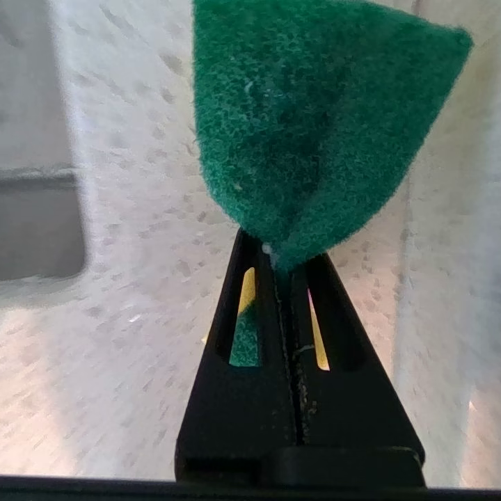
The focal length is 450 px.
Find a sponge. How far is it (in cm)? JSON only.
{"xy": [326, 74], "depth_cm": 9.7}
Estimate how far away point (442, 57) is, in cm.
9.4
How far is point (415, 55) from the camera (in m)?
0.094
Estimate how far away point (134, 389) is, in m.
0.155
